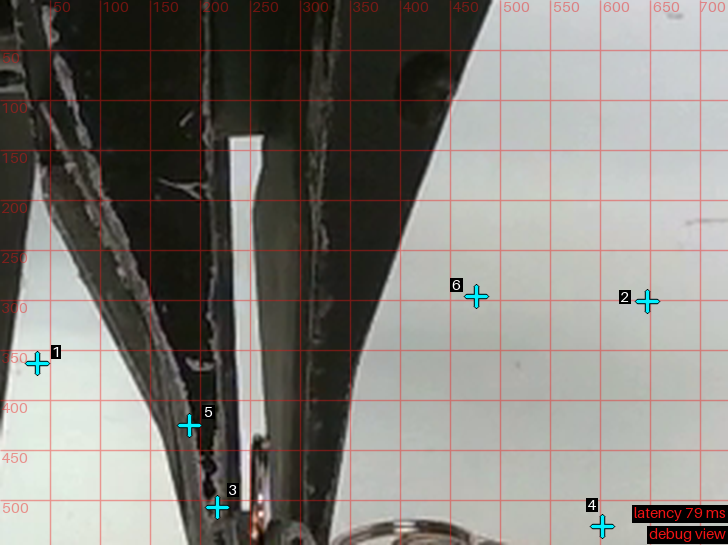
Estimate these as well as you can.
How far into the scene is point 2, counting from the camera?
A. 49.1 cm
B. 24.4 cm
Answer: A
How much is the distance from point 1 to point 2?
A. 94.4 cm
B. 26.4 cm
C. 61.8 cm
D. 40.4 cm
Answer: B
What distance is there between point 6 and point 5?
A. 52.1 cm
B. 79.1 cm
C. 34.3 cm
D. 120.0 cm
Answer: C
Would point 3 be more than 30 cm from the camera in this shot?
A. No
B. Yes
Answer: A
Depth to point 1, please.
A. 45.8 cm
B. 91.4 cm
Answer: A
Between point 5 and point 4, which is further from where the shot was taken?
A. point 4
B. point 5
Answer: A
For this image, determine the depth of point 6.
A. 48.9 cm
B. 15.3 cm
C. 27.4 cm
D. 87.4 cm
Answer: A
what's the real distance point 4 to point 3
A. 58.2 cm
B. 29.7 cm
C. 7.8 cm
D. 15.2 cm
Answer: B
